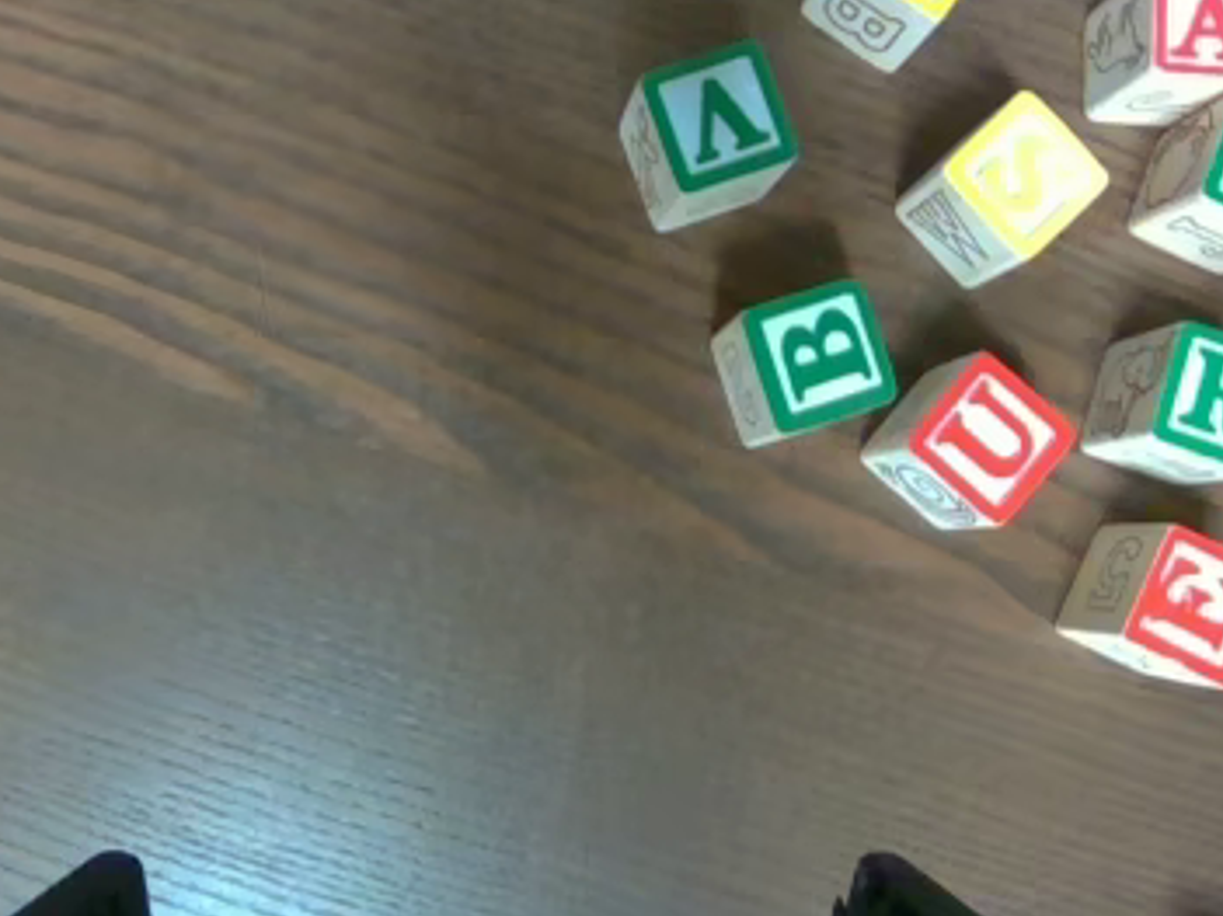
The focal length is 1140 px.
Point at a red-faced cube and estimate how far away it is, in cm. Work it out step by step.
Location: (970, 447)
Endpoints: (917, 505), (1025, 383)
Size in the image = sqrt((1025 - 917)^2 + (505 - 383)^2) = 163 px
Physical size: about 3.7 cm
Depth = focal length * physical size / size in the image = 1140 * 3.7 / 163 = 25.9 cm
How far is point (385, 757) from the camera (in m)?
0.281
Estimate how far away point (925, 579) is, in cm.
28.8
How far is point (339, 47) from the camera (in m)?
0.286
